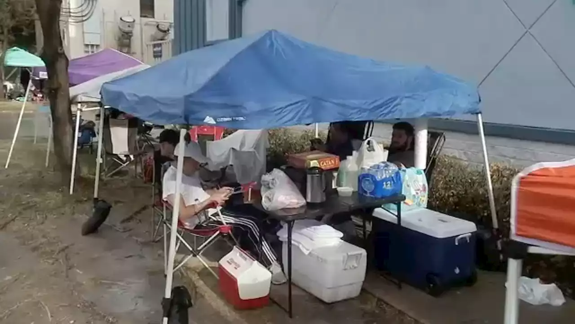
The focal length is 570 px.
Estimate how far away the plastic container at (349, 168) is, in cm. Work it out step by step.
Edge pixels: (357, 151), (353, 190)
Physical size ~ 32.8 cm
Size in pixels = sqrt((357 - 353)**2 + (190 - 151)**2) = 39 px
Distance = focal length * physical size / size in pixels = 570 * 32.8 / 39 = 479.4 cm
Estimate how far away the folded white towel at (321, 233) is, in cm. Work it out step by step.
Edge pixels: (300, 233), (339, 231)
Physical size ~ 31.2 cm
Size in pixels = sqrt((339 - 300)**2 + (233 - 231)**2) = 39 px
Distance = focal length * physical size / size in pixels = 570 * 31.2 / 39 = 456.0 cm
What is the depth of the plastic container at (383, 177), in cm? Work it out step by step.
Edge pixels: (357, 179), (402, 179)
Physical size ~ 36.1 cm
Size in pixels = 402 - 357 = 45 px
Distance = focal length * physical size / size in pixels = 570 * 36.1 / 45 = 457.3 cm
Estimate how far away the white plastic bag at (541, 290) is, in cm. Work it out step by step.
Edge pixels: (518, 290), (564, 297)
Physical size ~ 37.4 cm
Size in pixels = sqrt((564 - 518)**2 + (297 - 290)**2) = 47 px
Distance = focal length * physical size / size in pixels = 570 * 37.4 / 47 = 453.6 cm
